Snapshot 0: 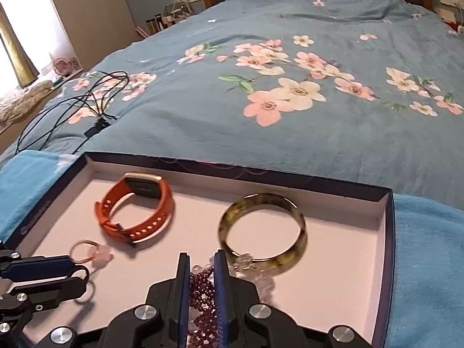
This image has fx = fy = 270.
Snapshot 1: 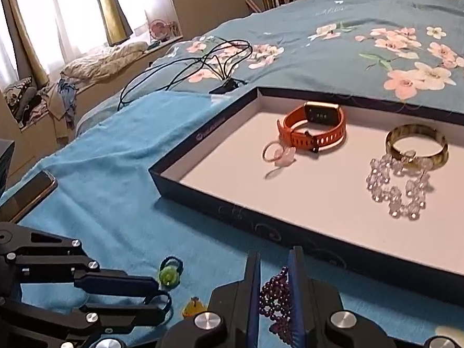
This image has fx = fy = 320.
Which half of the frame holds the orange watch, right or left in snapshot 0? left
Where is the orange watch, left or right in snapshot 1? right
